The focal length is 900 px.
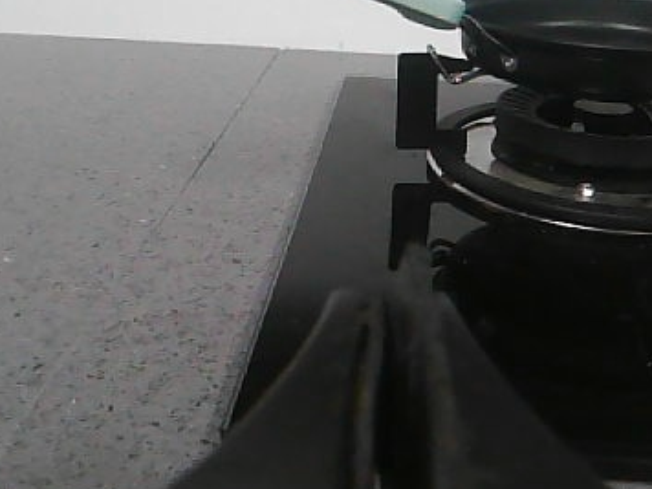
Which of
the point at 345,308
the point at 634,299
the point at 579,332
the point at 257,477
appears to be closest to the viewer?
the point at 257,477

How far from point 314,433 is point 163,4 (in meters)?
0.678

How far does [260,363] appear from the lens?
30.0 centimetres

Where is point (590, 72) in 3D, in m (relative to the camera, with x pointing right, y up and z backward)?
(0.109, 0.071, -0.360)

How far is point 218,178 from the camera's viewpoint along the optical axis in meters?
0.458

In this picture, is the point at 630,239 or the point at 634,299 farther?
the point at 630,239

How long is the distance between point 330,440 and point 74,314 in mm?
266

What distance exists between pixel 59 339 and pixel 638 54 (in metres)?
0.243

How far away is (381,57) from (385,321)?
23.90 inches

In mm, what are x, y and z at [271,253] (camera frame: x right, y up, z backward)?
(-22, -4, -379)

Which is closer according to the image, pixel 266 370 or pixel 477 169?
pixel 266 370

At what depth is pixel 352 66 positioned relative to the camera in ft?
2.204

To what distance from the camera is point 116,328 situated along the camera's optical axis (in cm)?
32.5

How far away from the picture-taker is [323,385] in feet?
0.314

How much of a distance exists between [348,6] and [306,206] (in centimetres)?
33.2

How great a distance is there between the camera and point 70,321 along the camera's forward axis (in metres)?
0.329

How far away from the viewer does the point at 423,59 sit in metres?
0.428

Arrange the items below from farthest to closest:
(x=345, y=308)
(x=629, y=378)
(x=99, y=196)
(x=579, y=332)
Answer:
(x=99, y=196) > (x=579, y=332) > (x=629, y=378) > (x=345, y=308)

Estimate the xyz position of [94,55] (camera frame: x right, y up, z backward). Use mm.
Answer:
(-173, 142, -680)

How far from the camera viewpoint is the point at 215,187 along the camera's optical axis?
1.461 feet

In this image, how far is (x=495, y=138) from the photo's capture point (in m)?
0.450

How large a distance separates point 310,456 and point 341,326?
0.034 m

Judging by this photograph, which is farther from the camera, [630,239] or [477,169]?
[477,169]
